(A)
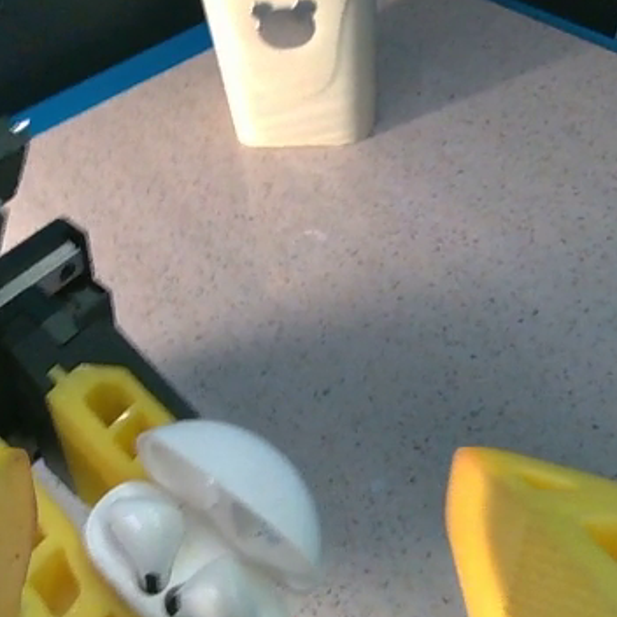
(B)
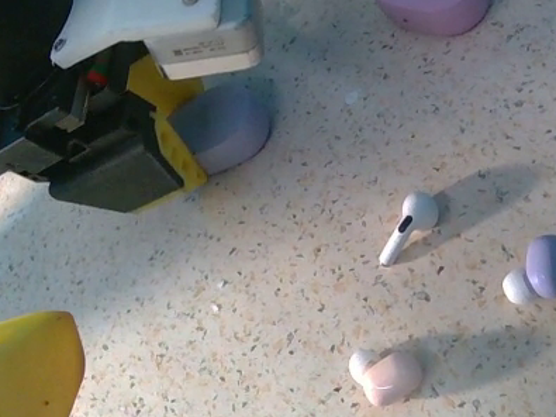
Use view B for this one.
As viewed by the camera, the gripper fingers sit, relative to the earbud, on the left.
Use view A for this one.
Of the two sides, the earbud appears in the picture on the left.
